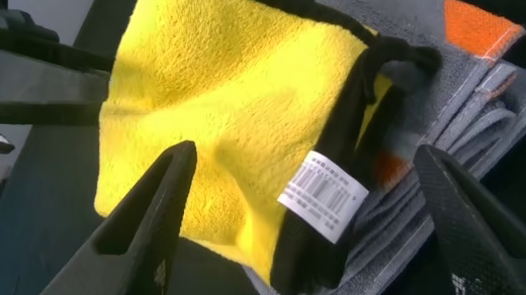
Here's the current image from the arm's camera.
Please work out how wide the white tag is. (Unit: m) No need to be exact.
Answer: 0.03
What's the 3D distance the white tag at (324, 195) to the grey towel at (402, 226), in m? No need to be exact.
Answer: 0.07
Which sits in front relative to the camera, the grey towel or the white tag?
Answer: white tag
